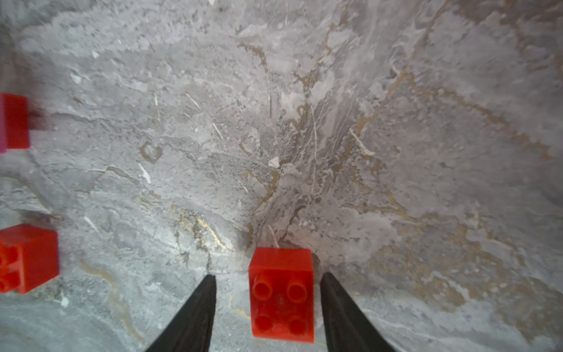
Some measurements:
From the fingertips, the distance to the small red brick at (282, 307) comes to 1.3 cm.
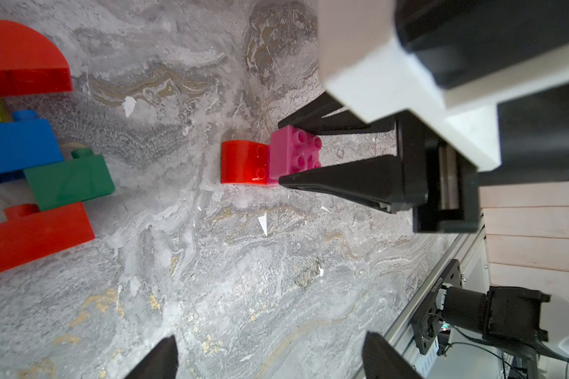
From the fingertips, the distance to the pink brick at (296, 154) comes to 11.1 cm.
